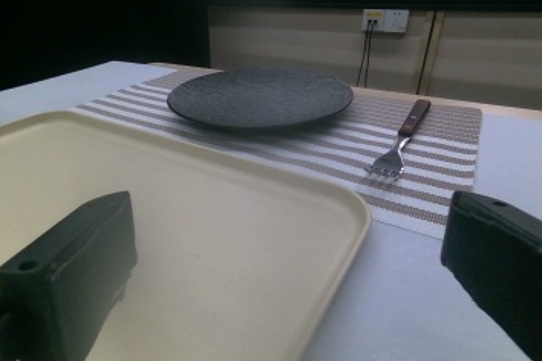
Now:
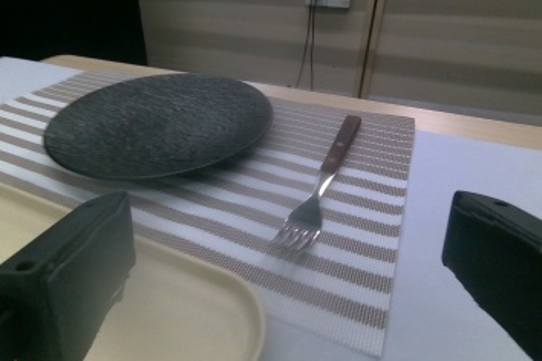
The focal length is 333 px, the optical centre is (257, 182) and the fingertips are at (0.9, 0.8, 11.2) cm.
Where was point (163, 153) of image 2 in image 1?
[261, 118]
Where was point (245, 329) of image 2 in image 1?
[352, 222]
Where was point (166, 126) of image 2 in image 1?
[258, 102]
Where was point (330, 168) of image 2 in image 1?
[407, 133]
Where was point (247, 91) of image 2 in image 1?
[327, 80]
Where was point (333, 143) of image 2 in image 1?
[406, 117]
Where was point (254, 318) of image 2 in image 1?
[358, 214]
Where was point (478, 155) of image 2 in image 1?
out of view
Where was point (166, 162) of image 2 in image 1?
[265, 122]
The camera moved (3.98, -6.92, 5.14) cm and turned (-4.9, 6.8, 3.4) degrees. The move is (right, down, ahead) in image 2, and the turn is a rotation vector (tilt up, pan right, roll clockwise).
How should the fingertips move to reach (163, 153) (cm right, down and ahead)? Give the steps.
In image 1: (261, 118)
Lens distortion: small
Without the rotation = (261, 118) rotated by (4.9, -6.8, -3.4) degrees = (216, 88)
Disparity in y = 88 - 153 = -65 px
Pixels from centre = 88 - 182 = -94 px
Depth = (focal length * move down - pixels from centre * move ahead) / disparity = (333 * (-6.92) - (-94) * 5.14) / (-65) = (-2304.36 - (-483.16)) / (-65) = -1821.2 / (-65) = 28.0 cm
Right of the camera = (x - centre x) * depth / focal length = (163 - 257) * 28.0 / 333 = -7.9 cm
Down from the camera = (y - centre y) * depth / focal length = (153 - 182) * 28.0 / 333 = -2.4 cm
Offset = (right, down, depth) - fingertips = (-7.9, -2.4, 28.0) - (0.9, 0.8, 11.2) = (-8.8, -3.2, 16.8) cm
If I closed now, would that point be between the fingertips? no
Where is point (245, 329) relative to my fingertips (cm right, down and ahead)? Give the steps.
In image 1: (352, 222)
Lens distortion: small
Without the rotation = (352, 222) rotated by (4.9, -6.8, -3.4) degrees = (311, 188)
Disparity in y = 188 - 329 = -141 px
Pixels from centre = 188 - 182 = 6 px
Depth = (focal length * move down - pixels from centre * move ahead) / disparity = (333 * (-6.92) - 6 * 5.14) / (-141) = (-2304.36 - 30.84) / (-141) = -2335.2 / (-141) = 16.6 cm
Right of the camera = (x - centre x) * depth / focal length = (245 - 257) * 16.6 / 333 = -0.6 cm
Down from the camera = (y - centre y) * depth / focal length = (329 - 182) * 16.6 / 333 = 7.3 cm
Offset = (right, down, depth) - fingertips = (-0.6, 7.3, 16.6) - (0.9, 0.8, 11.2) = (-1.5, 6.5, 5.4) cm
If I closed now, would that point be between the fingertips? no
